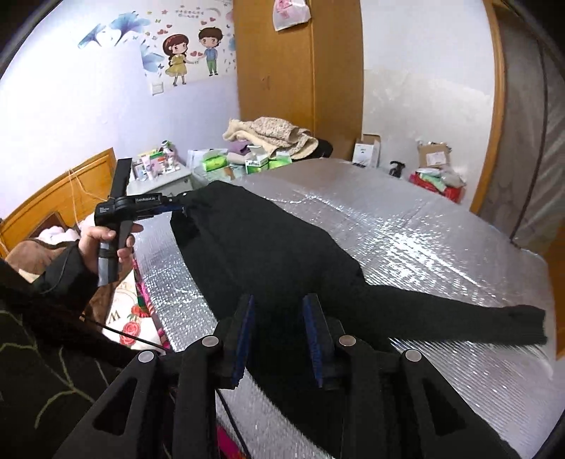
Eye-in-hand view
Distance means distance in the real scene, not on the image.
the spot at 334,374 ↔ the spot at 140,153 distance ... 1681 millimetres
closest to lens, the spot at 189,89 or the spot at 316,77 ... the spot at 316,77
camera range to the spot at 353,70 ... 1064 millimetres
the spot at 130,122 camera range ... 1057 millimetres
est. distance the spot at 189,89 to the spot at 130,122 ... 491 millimetres
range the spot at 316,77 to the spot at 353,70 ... 403 millimetres
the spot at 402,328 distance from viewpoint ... 228 millimetres
